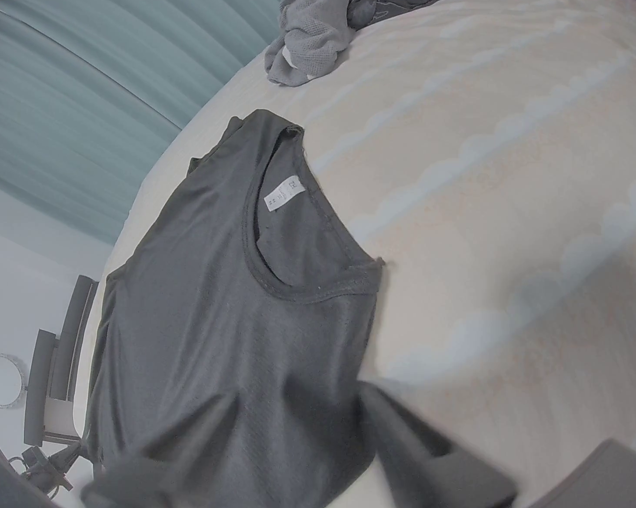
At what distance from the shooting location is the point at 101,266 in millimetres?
1704

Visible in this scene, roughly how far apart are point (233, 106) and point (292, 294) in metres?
0.530

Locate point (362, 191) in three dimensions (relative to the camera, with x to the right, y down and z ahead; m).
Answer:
(0.027, -0.038, 0.135)

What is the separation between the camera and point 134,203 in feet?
3.014

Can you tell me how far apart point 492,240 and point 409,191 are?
0.162 feet

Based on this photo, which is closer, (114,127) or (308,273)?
(308,273)

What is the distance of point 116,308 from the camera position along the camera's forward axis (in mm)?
326

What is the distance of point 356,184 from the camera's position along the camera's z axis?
0.140 meters

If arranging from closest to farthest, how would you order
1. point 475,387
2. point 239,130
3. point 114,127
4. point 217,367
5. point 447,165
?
point 475,387 → point 447,165 → point 217,367 → point 239,130 → point 114,127

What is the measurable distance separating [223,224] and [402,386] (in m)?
0.199

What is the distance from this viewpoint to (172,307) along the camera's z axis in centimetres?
20.2

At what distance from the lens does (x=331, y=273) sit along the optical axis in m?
0.121

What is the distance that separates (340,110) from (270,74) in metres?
0.206

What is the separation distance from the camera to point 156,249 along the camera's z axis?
0.986ft

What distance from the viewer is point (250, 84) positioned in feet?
1.600

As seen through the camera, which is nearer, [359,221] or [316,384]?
[316,384]

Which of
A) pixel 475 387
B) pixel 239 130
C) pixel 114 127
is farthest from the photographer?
pixel 114 127

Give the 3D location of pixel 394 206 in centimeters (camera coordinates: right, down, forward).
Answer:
(4.1, -2.5, 11.8)

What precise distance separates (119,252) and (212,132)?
1.796 feet

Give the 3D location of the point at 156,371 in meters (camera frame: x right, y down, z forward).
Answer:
(-0.163, 0.119, 0.174)

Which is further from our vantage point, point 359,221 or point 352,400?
point 359,221

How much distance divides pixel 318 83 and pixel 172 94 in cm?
146.2

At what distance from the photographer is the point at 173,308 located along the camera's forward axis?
20.0 centimetres
